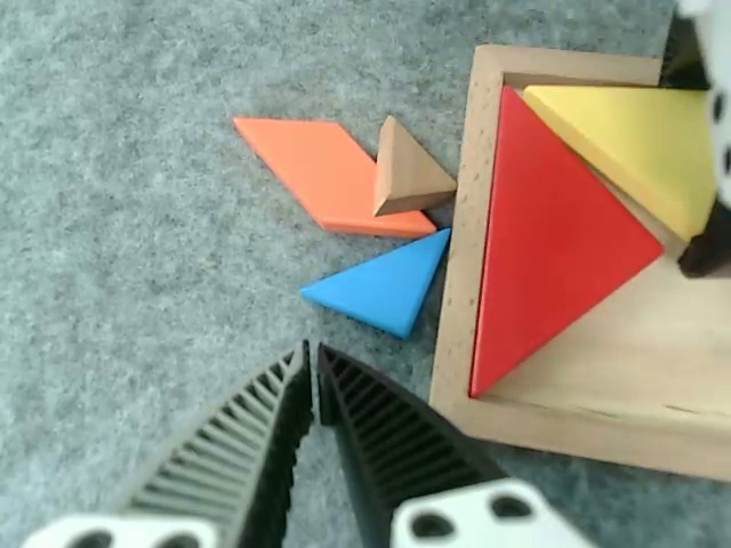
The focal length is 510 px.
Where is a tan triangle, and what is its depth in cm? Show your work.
Location: (406, 176)
Edges: (375, 165), (444, 169)
Size in the image = √((444 - 375)² + (169 - 165)²) = 69 px
Actual size ≈ 2.1 cm
Distance = focal length × actual size / size in the image = 510 × 2.1 / 69 = 15.5 cm
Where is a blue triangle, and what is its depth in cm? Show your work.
Location: (383, 285)
Edges: (374, 258), (407, 337)
Size in the image = √((407 - 374)² + (337 - 258)²) = 86 px
Actual size ≈ 2.5 cm
Distance = focal length × actual size / size in the image = 510 × 2.5 / 86 = 14.8 cm
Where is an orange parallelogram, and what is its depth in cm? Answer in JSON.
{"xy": [320, 171], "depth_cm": 15.9}
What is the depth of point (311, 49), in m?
0.181
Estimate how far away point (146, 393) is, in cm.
15.5
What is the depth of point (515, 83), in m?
0.162
